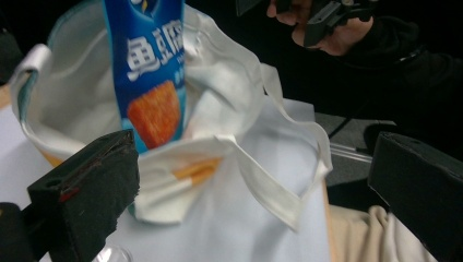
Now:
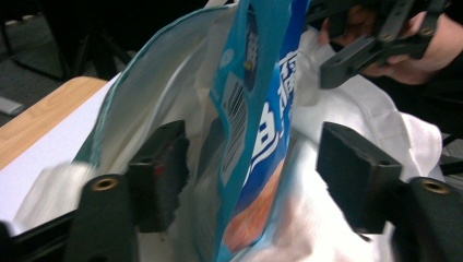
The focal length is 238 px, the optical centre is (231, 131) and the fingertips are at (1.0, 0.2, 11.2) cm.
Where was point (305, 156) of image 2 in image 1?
[205, 99]
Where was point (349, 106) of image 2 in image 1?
[238, 66]
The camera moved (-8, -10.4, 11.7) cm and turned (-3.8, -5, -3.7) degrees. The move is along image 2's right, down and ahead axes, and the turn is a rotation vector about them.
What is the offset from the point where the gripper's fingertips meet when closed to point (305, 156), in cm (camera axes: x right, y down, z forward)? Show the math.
Same point in image 1: (205, 99)
Lens distortion: small
With the camera's turn undone = (205, 99) rotated by (3.8, 5, 3.7) degrees = (228, 82)
Parallax in x = 228 - 305 = -77 px
Pixels from centre = 228 - 231 = -3 px
Depth = (focal length * move right - pixels from centre * move ahead) / parallax = (238 * (-8) - (-3) * 11.7) / (-77) = (-1904 - (-35.1)) / (-77) = -1868.9 / (-77) = 24.3 cm
Right of the camera = (x - centre x) * depth / focal length = (305 - 231) * 24.3 / 238 = 7.6 cm
Down from the camera = (y - centre y) * depth / focal length = (156 - 131) * 24.3 / 238 = 2.6 cm
Offset = (right, down, depth) - fingertips = (7.6, 2.6, 24.3) - (1.0, 0.2, 11.2) = (6.6, 2.4, 13.1) cm
Would closing now pinch that exact spot? no
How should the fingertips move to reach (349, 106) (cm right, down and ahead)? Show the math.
Same point in image 1: (238, 66)
Lens distortion: small
With the camera's turn undone = (238, 66) rotated by (3.8, 5, 3.7) degrees = (264, 49)
Parallax in x = 264 - 349 = -85 px
Pixels from centre = 264 - 231 = 33 px
Depth = (focal length * move right - pixels from centre * move ahead) / parallax = (238 * (-8) - 33 * 11.7) / (-85) = (-1904 - 386.1) / (-85) = -2290.1 / (-85) = 26.9 cm
Right of the camera: about 13.5 cm
Down from the camera: about -2.8 cm
Offset = (right, down, depth) - fingertips = (13.5, -2.8, 26.9) - (1.0, 0.2, 11.2) = (12.5, -3.0, 15.7) cm
Would closing now pinch that exact spot? no
